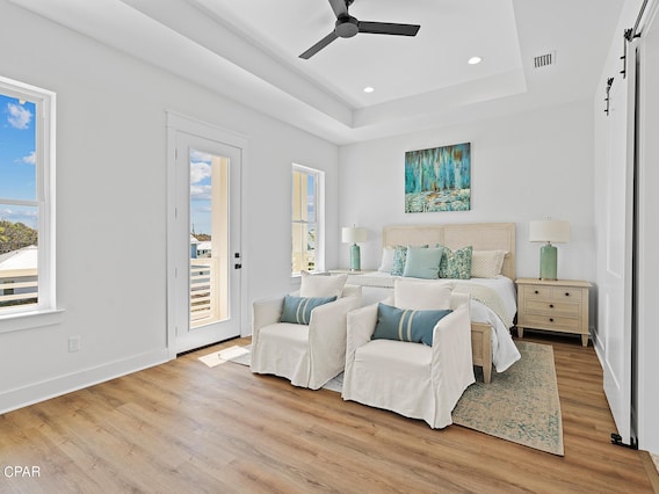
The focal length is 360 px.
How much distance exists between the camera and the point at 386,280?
4.15 metres

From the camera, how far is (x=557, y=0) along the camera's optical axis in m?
2.54

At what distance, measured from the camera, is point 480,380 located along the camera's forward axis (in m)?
2.94

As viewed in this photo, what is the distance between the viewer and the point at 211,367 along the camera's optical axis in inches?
133

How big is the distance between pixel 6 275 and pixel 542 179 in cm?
557

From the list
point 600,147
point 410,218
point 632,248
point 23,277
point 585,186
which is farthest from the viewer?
point 410,218

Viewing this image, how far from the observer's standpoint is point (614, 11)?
265 centimetres

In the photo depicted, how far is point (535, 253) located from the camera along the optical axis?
15.4 feet

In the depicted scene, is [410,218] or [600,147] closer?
[600,147]

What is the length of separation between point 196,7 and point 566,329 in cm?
482

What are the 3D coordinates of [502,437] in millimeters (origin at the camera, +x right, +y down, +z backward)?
(1011, 1113, -2119)

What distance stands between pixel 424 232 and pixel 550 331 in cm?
204

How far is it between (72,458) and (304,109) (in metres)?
3.99

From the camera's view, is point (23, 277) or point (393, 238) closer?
point (23, 277)

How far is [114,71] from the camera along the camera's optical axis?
123 inches

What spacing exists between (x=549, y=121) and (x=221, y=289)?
4.57m

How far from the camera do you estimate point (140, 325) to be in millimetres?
3357

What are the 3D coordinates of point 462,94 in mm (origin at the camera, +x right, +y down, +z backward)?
(1647, -1893, -4506)

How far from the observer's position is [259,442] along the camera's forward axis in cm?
211

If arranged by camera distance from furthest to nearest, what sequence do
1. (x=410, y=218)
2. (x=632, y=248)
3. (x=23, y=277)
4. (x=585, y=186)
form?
(x=410, y=218), (x=585, y=186), (x=23, y=277), (x=632, y=248)

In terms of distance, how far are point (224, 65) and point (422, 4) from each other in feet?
5.97

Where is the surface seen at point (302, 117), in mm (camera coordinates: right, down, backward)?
(-364, -1721, -4823)

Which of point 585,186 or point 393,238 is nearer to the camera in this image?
point 585,186
